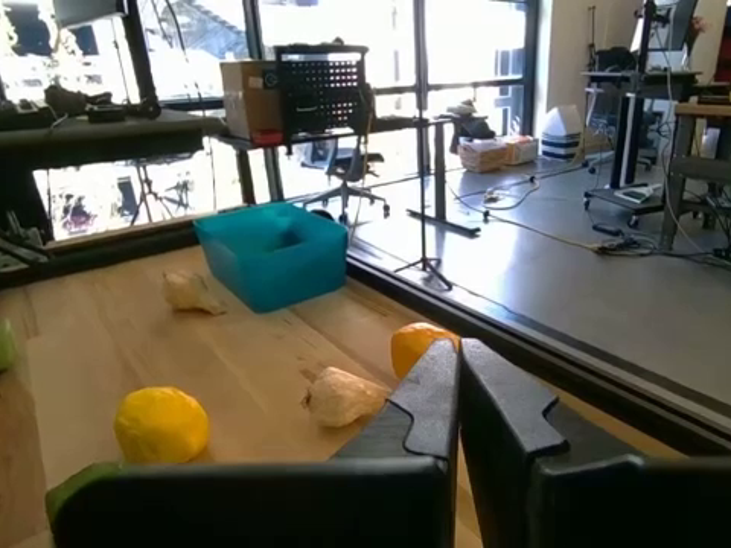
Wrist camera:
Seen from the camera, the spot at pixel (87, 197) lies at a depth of 301.1 cm.
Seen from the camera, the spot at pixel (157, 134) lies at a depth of 103.7 cm.
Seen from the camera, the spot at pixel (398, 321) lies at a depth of 48.3 cm.
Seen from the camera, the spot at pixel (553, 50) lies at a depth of 473.9 cm.
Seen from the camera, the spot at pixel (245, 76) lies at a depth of 242.7 cm.
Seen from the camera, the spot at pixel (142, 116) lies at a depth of 112.2 cm.
